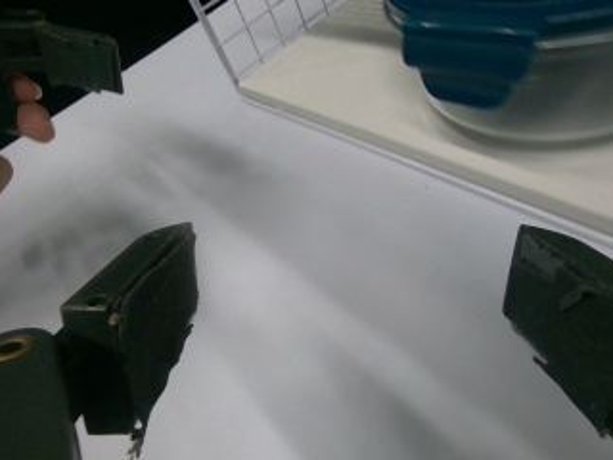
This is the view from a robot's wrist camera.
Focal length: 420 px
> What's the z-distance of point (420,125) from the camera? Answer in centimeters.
22.5
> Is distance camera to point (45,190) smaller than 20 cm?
Nope
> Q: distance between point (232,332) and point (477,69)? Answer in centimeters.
15.0
